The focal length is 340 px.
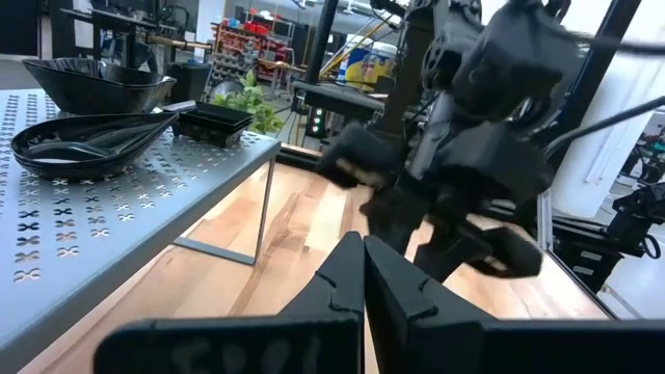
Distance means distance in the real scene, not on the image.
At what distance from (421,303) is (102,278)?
12.0cm

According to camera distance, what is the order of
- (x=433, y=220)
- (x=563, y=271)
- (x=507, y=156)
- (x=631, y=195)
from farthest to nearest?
(x=631, y=195), (x=563, y=271), (x=433, y=220), (x=507, y=156)

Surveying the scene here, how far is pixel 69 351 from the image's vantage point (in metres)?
0.239

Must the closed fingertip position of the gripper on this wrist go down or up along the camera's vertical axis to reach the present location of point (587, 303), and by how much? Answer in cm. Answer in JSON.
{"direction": "down", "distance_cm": 15.4}

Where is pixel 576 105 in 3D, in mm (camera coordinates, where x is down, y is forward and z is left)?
(-173, 679, -491)

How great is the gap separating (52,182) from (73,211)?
3.6cm

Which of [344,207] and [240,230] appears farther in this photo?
[344,207]

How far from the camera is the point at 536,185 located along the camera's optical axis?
0.218m

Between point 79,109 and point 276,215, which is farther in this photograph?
point 276,215

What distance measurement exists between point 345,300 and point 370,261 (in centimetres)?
2.4

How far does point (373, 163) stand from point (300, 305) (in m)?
0.193

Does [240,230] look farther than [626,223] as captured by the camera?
No

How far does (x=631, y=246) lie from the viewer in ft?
2.471

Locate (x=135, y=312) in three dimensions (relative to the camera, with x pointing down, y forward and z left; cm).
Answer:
(10.9, 29.8, 17.9)

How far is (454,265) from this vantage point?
0.816ft

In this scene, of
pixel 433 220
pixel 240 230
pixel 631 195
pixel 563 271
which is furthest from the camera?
pixel 631 195

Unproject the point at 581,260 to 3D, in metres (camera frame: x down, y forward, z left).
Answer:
(0.161, 0.767, -0.566)

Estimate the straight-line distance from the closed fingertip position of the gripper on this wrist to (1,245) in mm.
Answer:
137

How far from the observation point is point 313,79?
47.42 inches

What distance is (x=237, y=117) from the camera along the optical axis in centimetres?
31.5

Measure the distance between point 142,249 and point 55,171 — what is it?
0.268 ft

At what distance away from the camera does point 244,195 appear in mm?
572

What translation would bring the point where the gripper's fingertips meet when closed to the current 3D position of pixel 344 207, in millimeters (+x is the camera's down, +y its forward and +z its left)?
(13, 523, -7)

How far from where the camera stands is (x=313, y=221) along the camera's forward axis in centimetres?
55.2

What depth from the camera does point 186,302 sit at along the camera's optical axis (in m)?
0.325

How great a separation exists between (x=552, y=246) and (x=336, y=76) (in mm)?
1032

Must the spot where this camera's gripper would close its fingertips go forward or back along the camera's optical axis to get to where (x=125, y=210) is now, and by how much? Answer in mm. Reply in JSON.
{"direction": "forward", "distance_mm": 57}
